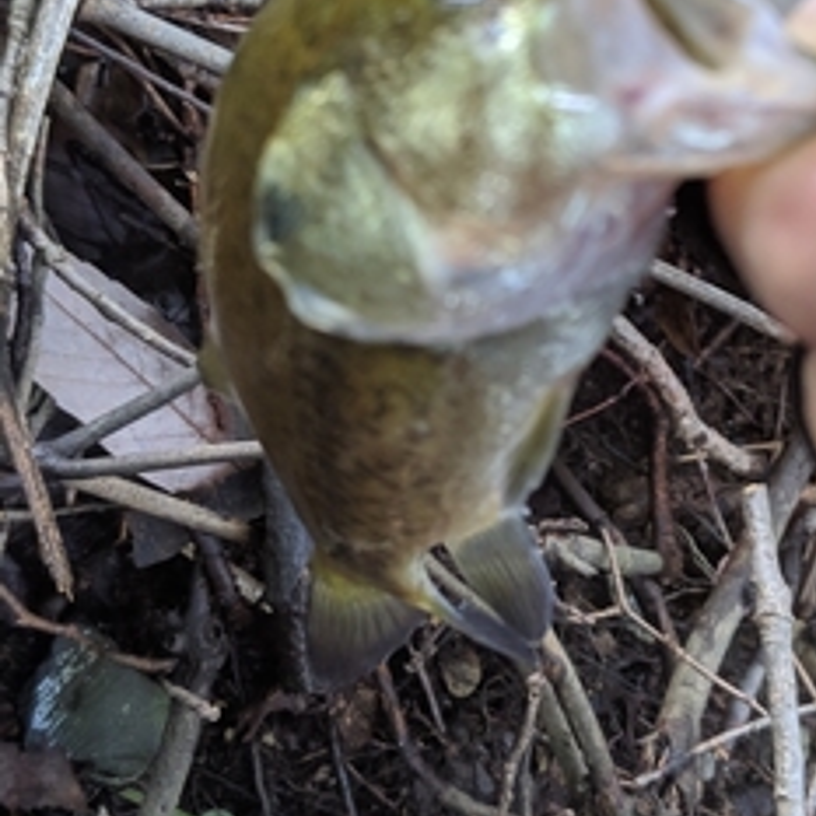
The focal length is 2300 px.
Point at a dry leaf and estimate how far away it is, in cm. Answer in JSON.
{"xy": [120, 376], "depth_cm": 38.2}
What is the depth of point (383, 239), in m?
0.230
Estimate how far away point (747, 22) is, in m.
0.212
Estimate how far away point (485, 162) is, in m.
0.223
